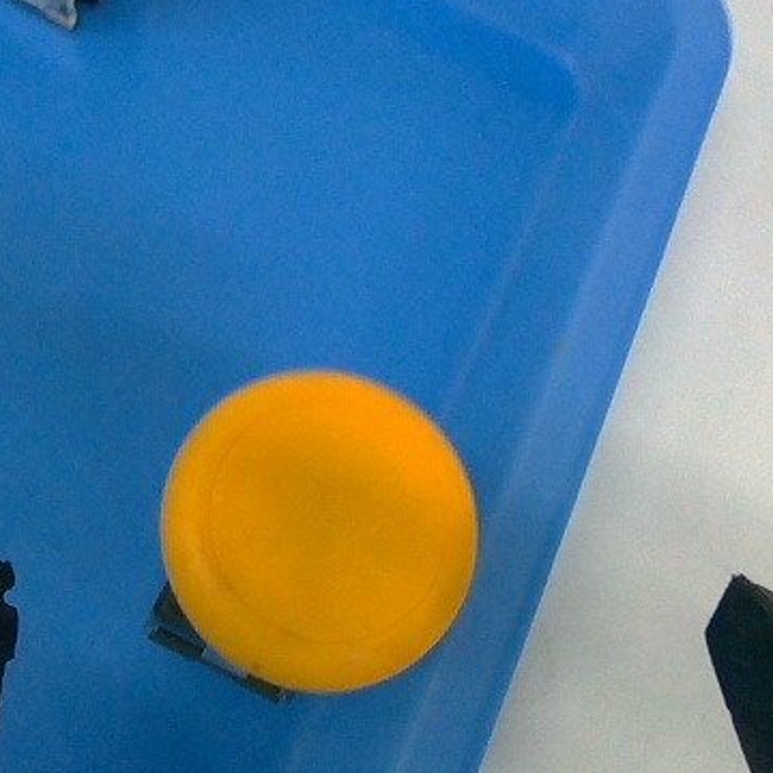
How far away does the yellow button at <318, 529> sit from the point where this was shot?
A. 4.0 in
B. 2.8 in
A
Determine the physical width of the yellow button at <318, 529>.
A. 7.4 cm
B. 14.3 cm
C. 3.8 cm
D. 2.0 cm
C
